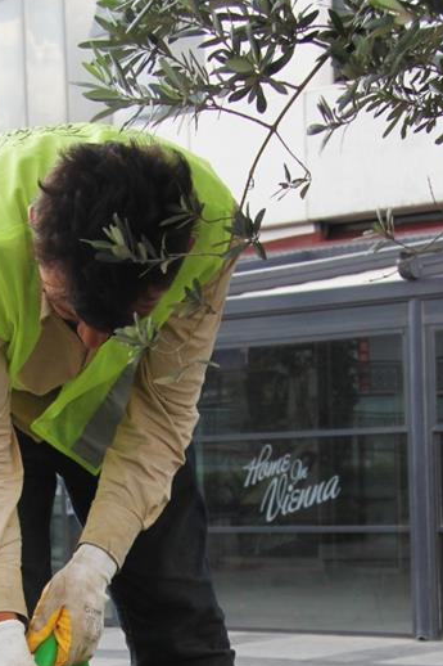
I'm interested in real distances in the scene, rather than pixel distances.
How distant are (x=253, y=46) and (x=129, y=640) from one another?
1.67 meters

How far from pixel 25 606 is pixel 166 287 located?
0.69 m

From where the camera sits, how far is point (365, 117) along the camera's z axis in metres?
16.0

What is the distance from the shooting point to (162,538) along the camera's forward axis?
10.5 feet

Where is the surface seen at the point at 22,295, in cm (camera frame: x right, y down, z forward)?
(-33, -6, 283)

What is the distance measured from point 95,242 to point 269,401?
974 cm

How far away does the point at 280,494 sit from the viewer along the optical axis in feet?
39.3

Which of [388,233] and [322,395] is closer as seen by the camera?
[388,233]

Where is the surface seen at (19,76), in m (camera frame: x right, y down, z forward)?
(-2.60, -3.28, 22.12)

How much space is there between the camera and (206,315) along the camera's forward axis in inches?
116

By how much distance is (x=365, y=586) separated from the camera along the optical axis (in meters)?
11.5

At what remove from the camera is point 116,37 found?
6.71 feet

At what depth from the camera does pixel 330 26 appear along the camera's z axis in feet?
6.45

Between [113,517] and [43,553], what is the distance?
0.34m

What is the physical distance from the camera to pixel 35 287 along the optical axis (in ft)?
9.36

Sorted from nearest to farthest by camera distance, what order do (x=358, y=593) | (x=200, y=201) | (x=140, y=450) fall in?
(x=200, y=201), (x=140, y=450), (x=358, y=593)

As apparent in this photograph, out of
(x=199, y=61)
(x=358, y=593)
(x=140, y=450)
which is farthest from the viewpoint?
(x=358, y=593)

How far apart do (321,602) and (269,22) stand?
9989 mm

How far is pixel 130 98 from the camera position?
6.81 feet

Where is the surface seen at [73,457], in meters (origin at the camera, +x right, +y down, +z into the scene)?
(-0.27, 0.23, 3.10)

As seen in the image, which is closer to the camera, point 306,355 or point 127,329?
point 127,329

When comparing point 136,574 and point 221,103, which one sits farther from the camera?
point 136,574

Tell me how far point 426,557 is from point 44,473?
7.96 meters
